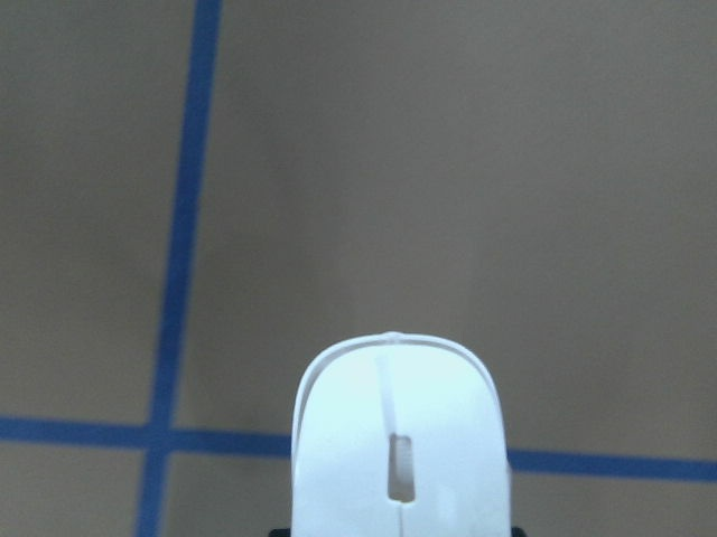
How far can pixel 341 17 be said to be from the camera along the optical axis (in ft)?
0.70

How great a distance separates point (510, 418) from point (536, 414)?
0.01 meters

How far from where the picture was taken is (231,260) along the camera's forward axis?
215 millimetres

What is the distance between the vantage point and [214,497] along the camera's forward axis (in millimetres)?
219

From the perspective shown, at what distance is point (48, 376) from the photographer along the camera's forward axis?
0.690ft

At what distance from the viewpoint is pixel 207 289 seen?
215mm

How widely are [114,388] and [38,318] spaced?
4.1 cm

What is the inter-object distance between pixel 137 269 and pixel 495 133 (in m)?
0.16

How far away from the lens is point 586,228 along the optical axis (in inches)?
9.05

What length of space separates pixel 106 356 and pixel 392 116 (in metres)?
0.15

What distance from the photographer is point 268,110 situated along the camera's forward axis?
21.3 centimetres

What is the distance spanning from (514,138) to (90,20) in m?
0.18

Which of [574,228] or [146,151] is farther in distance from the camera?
[574,228]

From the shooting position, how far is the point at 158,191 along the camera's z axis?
0.690 feet

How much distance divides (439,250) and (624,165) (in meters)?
0.09

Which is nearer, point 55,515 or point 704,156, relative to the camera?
point 55,515

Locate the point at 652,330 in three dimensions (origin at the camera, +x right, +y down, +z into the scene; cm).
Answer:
(13.3, 2.7, 23.5)

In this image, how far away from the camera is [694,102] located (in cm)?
23.2

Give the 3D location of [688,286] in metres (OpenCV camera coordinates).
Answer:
(0.150, 0.007, 0.236)

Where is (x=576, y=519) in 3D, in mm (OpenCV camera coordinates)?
(99, 113, 235)

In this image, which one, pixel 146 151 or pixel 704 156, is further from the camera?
pixel 704 156
